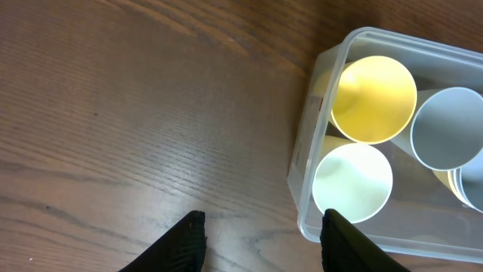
From the fingertips, the distance to the yellow cup at (375,99) comes to 8.9 inches.
The forward distance from the fingertips along the tool axis to the container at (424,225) is 7.7 inches.
With the gripper as reference, the container sits to the right.
In the wrist camera image, the vertical offset of the container from the gripper's pointing line is 8.1 inches down.
